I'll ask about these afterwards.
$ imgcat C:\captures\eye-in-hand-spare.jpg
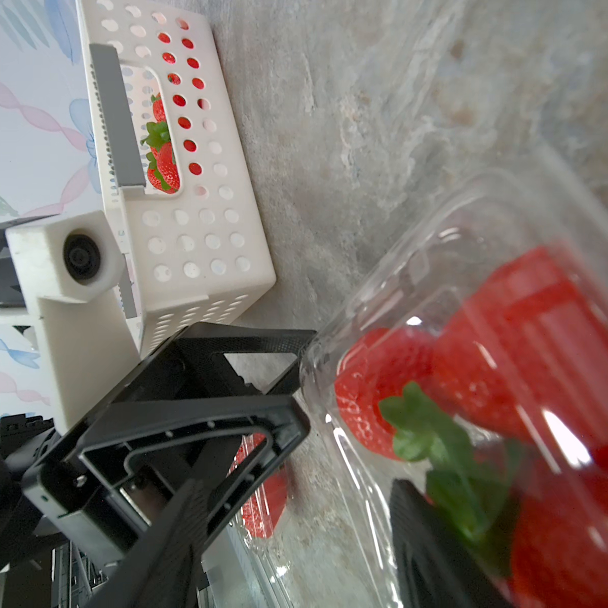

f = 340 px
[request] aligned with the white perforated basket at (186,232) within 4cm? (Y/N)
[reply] N
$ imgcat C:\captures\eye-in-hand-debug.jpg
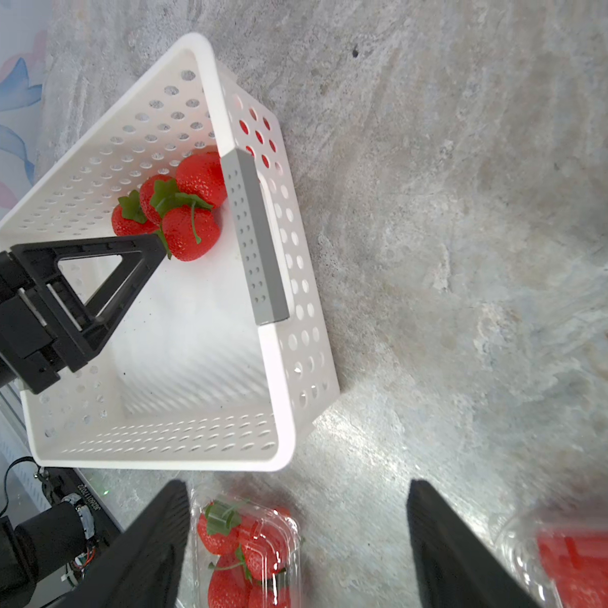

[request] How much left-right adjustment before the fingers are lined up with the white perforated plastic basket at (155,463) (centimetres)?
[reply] 9.3 left
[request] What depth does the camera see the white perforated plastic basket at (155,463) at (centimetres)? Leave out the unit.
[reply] 21.0
